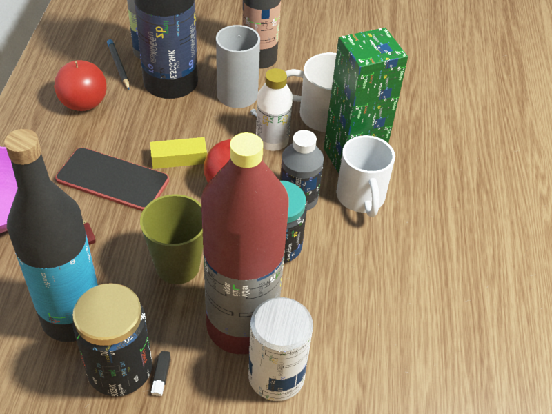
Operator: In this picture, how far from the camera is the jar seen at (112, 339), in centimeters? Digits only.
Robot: 77.2
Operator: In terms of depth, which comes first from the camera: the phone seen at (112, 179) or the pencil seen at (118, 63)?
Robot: phone
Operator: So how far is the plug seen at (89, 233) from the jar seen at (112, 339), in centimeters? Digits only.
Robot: 26.5
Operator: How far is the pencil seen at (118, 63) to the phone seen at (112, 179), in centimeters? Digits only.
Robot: 25.4
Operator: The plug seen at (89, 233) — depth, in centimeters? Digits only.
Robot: 100.4
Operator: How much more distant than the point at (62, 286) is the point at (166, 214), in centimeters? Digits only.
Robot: 13.2
